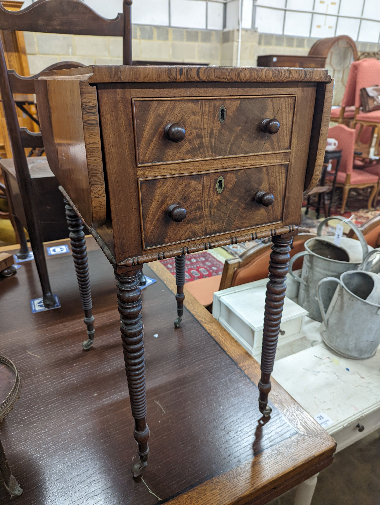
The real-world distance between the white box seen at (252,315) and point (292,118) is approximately 721 millimeters.
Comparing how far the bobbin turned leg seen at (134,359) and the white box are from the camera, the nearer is the bobbin turned leg.
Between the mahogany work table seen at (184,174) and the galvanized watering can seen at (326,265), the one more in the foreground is the mahogany work table.
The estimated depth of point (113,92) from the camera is 662 millimeters.
